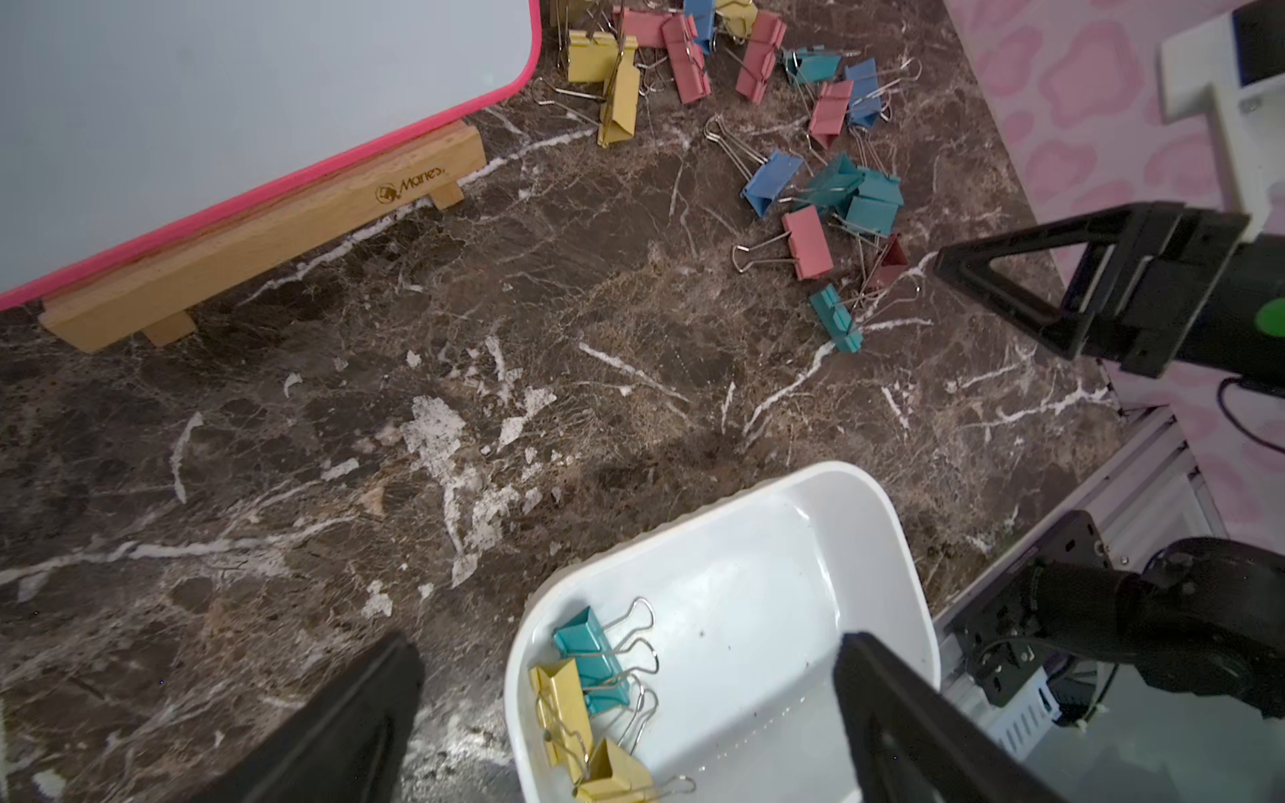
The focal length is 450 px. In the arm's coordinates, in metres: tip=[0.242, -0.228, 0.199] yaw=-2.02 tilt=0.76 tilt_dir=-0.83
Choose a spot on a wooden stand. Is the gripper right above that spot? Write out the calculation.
Wooden stand: pixel (140, 296)
Spot straight below the gripper: (525, 562)
Gap right in the picture ≈ -0.165 m
Gap up in the picture ≈ 0.108 m
Picture right, in the arm's axes = (cos(yaw), sin(yaw)) = (cos(-2.02), sin(-2.02)) = (-0.434, -0.901)
Picture up, in the arm's axes = (-sin(yaw), cos(yaw)) = (0.901, -0.434)
Move = gap right × picture right + gap up × picture up = -0.165 × (-0.434, -0.901) + 0.108 × (0.901, -0.434) = (0.169, 0.102) m
Goal = tip + move = (0.242, -0.228) + (0.169, 0.102) = (0.411, -0.126) m
Distance to move = √(0.169² + 0.102²) = 0.197 m
Lined up (within 0.02 m)? 0.197 ≥ 0.02, so no
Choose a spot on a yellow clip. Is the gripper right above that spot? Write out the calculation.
Yellow clip: pixel (555, 681)
Spot straight below the gripper: (525, 562)
Gap right in the picture ≈ 0.015 m
Gap up in the picture ≈ -0.053 m
Picture right, in the arm's axes = (cos(yaw), sin(yaw)) = (cos(-2.02), sin(-2.02)) = (-0.434, -0.901)
Picture up, in the arm's axes = (-sin(yaw), cos(yaw)) = (0.901, -0.434)
Move = gap right × picture right + gap up × picture up = 0.015 × (-0.434, -0.901) + (-0.053) × (0.901, -0.434) = (-0.054, 0.009) m
Goal = tip + move = (0.242, -0.228) + (-0.054, 0.009) = (0.188, -0.219) m
Distance to move = √((-0.054)² + 0.009²) = 0.055 m
Lined up (within 0.02 m)? 0.055 ≥ 0.02, so no
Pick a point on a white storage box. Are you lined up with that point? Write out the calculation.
White storage box: pixel (783, 570)
Spot straight below the gripper: (525, 562)
Gap right in the picture ≈ 0.179 m
Gap up in the picture ≈ -0.012 m
Picture right, in the arm's axes = (cos(yaw), sin(yaw)) = (cos(-2.02), sin(-2.02)) = (-0.434, -0.901)
Picture up, in the arm's axes = (-sin(yaw), cos(yaw)) = (0.901, -0.434)
Move = gap right × picture right + gap up × picture up = 0.179 × (-0.434, -0.901) + (-0.012) × (0.901, -0.434) = (-0.088, -0.156) m
Goal = tip + move = (0.242, -0.228) + (-0.088, -0.156) = (0.154, -0.384) m
Distance to move = √((-0.088)² + (-0.156)²) = 0.179 m
Lined up (within 0.02 m)? 0.179 ≥ 0.02, so no
